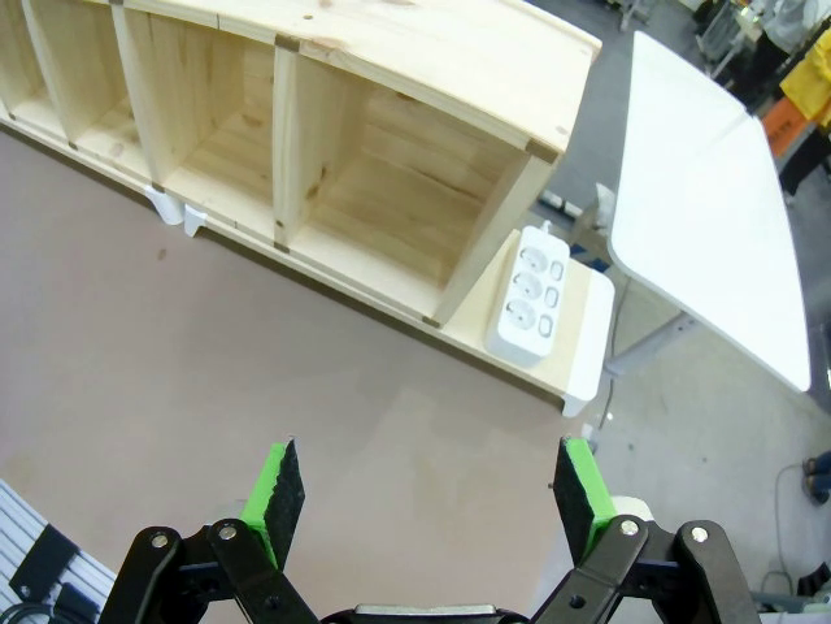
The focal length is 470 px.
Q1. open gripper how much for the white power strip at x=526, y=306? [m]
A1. 0.076 m

